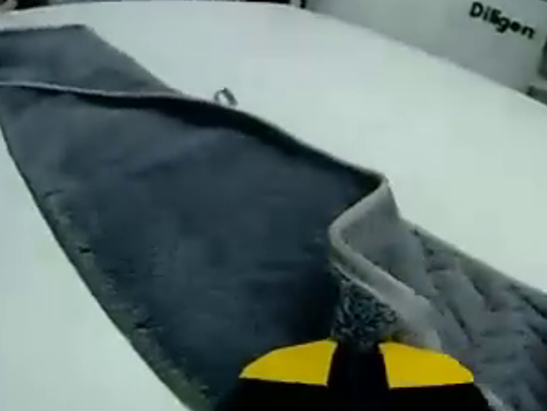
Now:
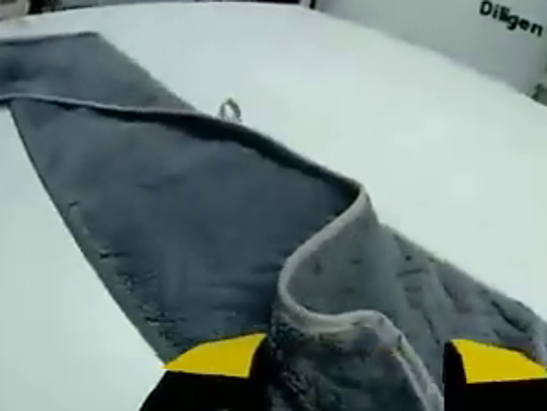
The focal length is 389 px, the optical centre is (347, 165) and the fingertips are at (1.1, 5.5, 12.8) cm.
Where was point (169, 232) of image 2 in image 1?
[163, 223]
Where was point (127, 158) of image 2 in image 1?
[115, 146]
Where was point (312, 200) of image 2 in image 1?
[323, 191]
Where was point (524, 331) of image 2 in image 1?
out of view
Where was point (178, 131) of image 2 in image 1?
[171, 118]
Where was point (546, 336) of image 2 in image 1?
out of view
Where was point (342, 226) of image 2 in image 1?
[360, 218]
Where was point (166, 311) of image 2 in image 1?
[157, 313]
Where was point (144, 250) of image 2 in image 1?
[134, 243]
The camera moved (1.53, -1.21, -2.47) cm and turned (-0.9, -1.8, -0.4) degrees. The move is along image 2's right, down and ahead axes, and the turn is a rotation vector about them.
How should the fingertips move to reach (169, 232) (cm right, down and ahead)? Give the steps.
Same point in image 1: (163, 223)
Lens distortion: too large to triangulate
Depth ~ 19.4 cm
Right of the camera ~ -9.7 cm
Down from the camera ~ 3.6 cm
From the fingertips = (right, down, depth) - fingertips = (-9.7, 3.6, 19.4) - (1.1, 5.5, 12.8) = (-10.8, -1.9, 6.6) cm
Between the fingers? no
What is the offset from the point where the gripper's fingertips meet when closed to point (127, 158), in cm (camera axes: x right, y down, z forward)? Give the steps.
Same point in image 1: (115, 146)
Lens distortion: too large to triangulate
Depth ~ 23.7 cm
Right of the camera ~ -15.1 cm
Down from the camera ~ -0.5 cm
From the fingertips = (right, down, depth) - fingertips = (-15.1, -0.5, 23.7) - (1.1, 5.5, 12.8) = (-16.2, -6.0, 10.9) cm
Between the fingers? no
